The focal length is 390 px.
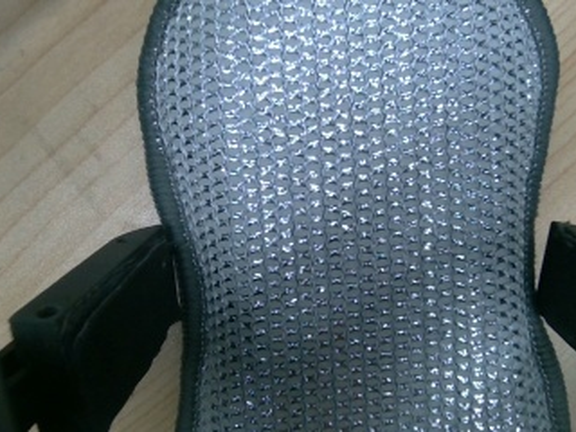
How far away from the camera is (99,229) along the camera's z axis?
0.353 ft

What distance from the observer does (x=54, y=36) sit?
0.10 m

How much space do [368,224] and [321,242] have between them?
0.033ft

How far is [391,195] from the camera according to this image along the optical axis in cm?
7.7

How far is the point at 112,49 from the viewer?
0.10 metres

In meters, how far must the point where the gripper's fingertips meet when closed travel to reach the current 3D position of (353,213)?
0.04

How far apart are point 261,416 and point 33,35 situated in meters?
0.11

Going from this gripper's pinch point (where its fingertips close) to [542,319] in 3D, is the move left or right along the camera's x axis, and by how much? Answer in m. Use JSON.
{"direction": "right", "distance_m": 0.038}

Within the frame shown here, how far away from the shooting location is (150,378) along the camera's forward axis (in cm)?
10.1

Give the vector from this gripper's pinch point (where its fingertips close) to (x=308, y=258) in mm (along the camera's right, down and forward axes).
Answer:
(-13, 1, -34)

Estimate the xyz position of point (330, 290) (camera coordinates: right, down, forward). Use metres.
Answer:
(0.009, 0.015, 0.079)

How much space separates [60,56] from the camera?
0.347 ft

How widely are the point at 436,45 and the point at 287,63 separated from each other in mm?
30

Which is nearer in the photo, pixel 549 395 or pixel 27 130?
pixel 549 395

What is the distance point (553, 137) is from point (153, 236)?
0.10m

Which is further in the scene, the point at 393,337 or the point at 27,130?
the point at 27,130

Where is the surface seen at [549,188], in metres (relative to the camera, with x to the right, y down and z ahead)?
(0.070, -0.008, 0.100)

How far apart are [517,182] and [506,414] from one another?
48mm

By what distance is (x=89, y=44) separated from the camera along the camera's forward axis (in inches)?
4.14

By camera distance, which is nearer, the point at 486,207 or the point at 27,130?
the point at 486,207

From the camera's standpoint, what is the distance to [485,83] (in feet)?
0.25

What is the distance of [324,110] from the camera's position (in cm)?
7.7

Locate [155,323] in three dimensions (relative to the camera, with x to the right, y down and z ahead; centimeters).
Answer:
(-2.6, 2.1, 8.0)

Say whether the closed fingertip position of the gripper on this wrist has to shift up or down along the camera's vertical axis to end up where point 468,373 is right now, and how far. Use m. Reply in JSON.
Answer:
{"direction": "down", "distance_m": 0.025}
